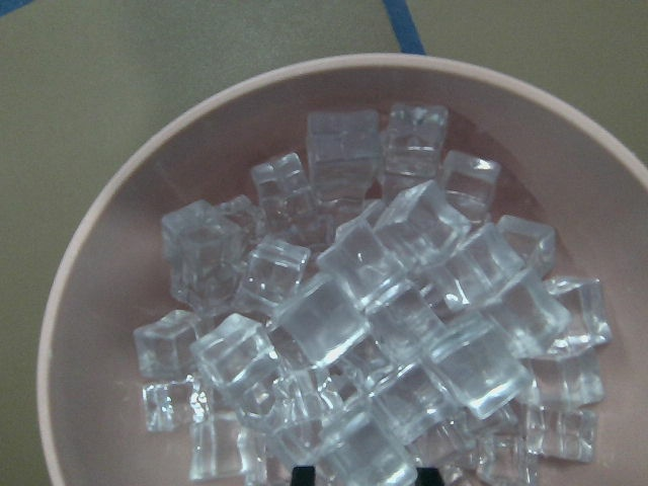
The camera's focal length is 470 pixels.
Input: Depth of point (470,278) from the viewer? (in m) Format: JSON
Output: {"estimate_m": 0.166}
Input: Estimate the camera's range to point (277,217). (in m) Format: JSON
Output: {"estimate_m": 0.183}
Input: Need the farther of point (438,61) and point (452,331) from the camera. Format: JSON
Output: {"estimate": "point (452,331)"}
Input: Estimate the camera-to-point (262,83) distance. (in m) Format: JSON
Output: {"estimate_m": 0.130}
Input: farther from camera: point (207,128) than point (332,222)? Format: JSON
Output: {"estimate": false}
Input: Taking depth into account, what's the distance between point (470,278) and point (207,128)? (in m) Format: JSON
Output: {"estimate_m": 0.102}
